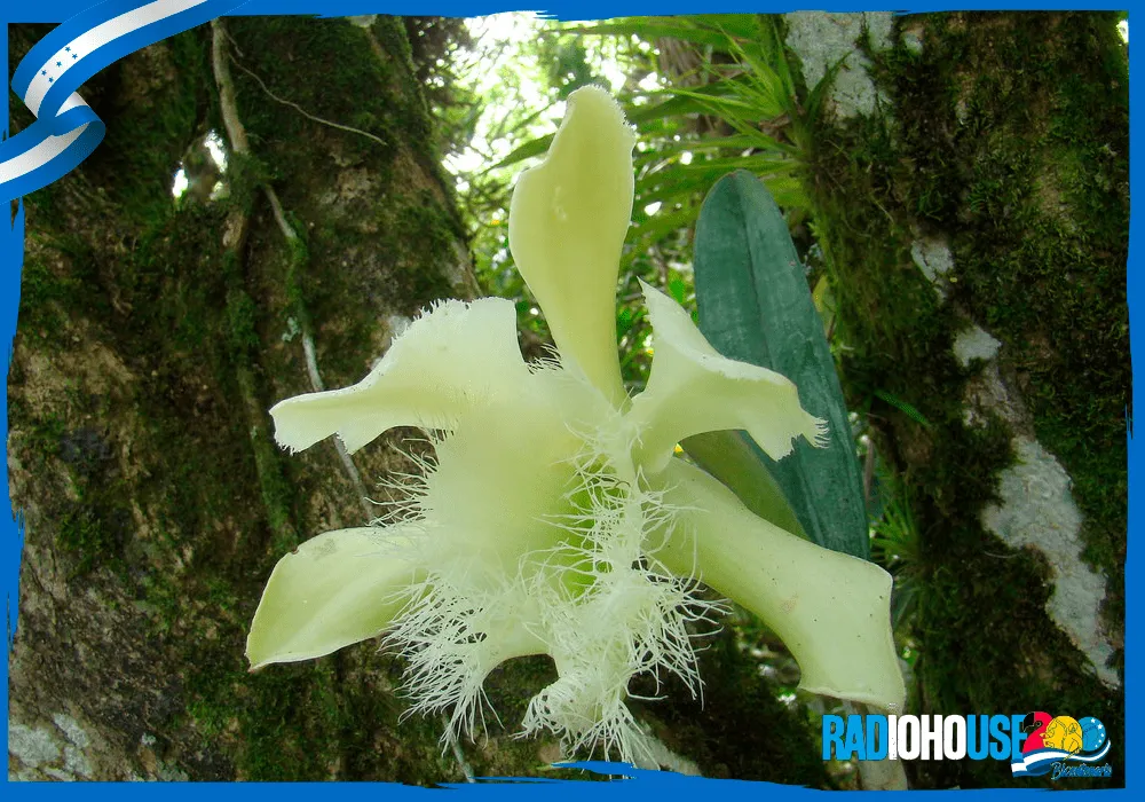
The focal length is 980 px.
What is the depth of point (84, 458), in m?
0.320
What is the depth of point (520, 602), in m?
0.226
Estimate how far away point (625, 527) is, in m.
0.217
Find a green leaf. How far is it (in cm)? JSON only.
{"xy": [781, 343], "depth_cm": 24.3}
